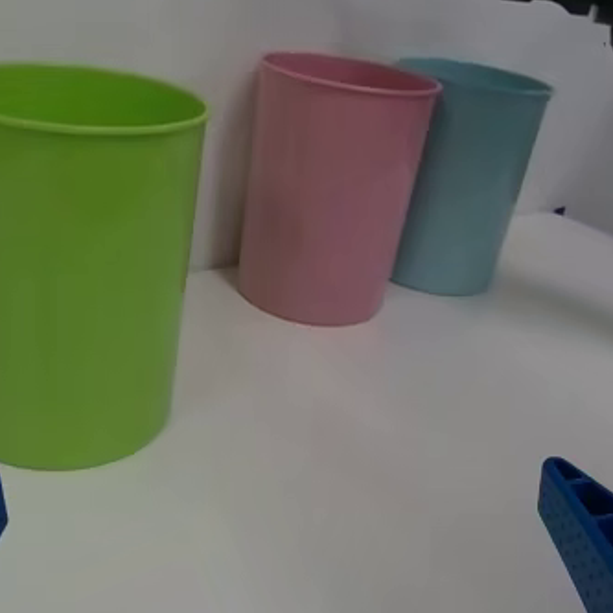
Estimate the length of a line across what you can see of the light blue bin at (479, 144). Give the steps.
True span ≈ 22.7 cm
Opposite edges: (469, 294), (475, 64)
Span in the image = √((475 - 469)² + (294 - 64)²) = 230 px
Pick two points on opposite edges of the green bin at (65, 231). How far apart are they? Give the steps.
True span ≈ 25.4 cm
Opposite edges: (65, 67), (65, 468)
Span in the image = 468 - 67 = 401 px
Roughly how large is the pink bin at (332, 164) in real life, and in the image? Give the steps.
True span ≈ 23.9 cm
Opposite edges: (294, 318), (354, 60)
Span in the image = √((354 - 294)² + (318 - 60)²) = 265 px
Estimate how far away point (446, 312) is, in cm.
69.1
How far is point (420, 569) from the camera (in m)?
0.397
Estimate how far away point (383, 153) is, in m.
0.563
